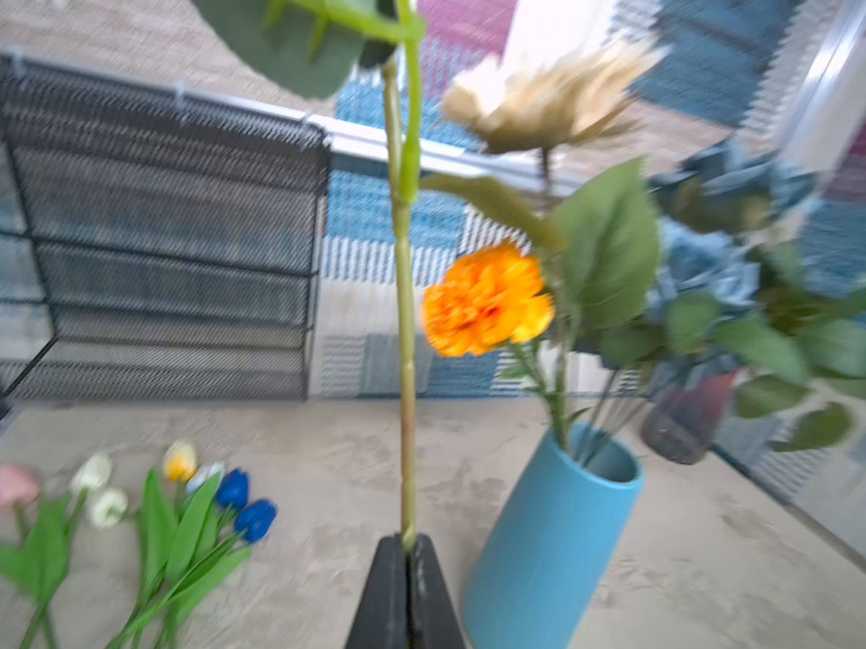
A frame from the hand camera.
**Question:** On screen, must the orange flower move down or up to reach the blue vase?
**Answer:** Down

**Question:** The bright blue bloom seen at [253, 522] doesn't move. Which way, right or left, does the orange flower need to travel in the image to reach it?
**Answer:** Left

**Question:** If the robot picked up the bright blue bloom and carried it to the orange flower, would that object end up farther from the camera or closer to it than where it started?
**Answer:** Closer

